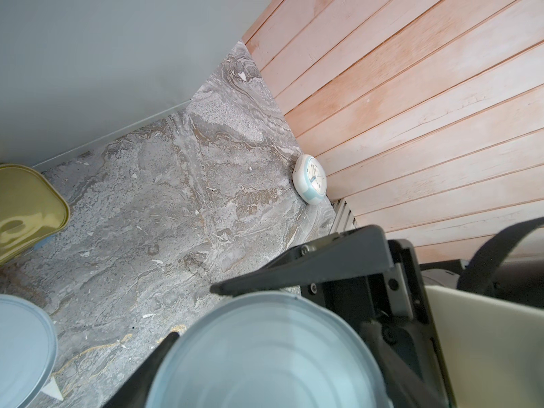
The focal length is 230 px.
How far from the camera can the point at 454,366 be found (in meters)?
0.10

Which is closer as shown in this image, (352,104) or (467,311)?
(467,311)

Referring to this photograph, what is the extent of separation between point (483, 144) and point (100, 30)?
0.65 m

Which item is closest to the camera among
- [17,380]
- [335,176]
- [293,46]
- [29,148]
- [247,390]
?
[247,390]

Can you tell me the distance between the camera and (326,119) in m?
0.60

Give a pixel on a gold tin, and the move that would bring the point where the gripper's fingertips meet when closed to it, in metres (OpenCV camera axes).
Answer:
[1, 215], offset (-0.184, -0.046, 0.061)

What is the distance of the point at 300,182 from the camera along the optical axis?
495mm

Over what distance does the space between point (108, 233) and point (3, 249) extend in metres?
0.09

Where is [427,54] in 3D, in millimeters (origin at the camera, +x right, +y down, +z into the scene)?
(303, -273, 459)

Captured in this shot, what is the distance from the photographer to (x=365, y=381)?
0.07 m

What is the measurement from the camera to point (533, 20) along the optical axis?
38.7 centimetres

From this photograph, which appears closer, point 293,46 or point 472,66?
point 472,66

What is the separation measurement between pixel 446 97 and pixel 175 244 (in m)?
0.57

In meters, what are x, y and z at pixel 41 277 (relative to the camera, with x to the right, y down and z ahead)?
(-0.200, 0.060, 0.192)

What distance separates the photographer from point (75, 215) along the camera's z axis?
0.723 ft

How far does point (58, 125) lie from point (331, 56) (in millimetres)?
530

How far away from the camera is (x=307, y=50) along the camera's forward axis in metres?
0.54

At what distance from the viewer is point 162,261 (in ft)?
0.88
